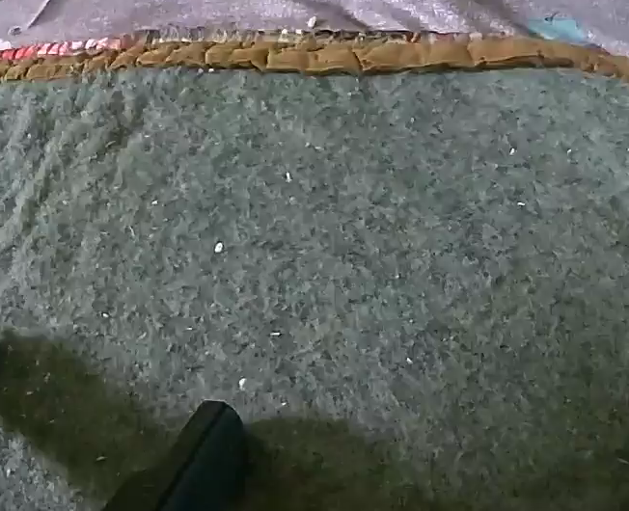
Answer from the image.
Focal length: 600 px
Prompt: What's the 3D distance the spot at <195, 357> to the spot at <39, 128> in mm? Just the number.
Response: 120

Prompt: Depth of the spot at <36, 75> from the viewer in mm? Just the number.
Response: 217

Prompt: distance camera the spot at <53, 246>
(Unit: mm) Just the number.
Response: 165

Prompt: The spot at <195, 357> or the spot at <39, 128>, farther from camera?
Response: spot at <39, 128>

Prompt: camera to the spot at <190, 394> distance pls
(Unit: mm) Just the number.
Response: 130

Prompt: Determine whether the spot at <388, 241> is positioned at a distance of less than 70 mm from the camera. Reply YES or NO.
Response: NO.

